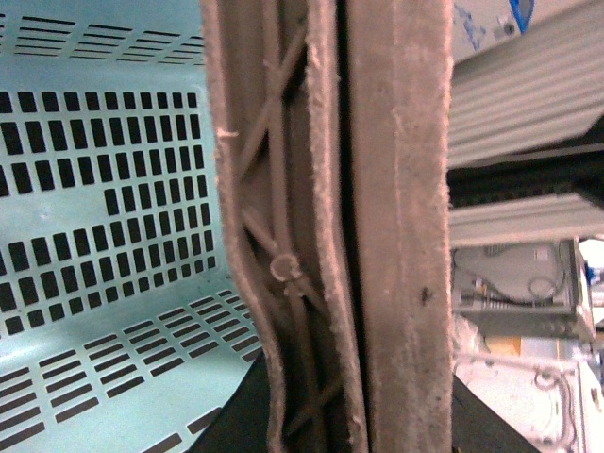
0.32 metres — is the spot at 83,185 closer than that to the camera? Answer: Yes.
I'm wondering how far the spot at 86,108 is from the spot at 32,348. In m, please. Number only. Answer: 0.084
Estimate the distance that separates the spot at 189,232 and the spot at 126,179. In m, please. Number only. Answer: 0.033
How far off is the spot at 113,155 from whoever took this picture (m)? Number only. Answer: 0.133
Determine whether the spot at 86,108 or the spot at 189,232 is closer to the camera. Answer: spot at 86,108
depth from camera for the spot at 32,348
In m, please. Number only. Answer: 0.128
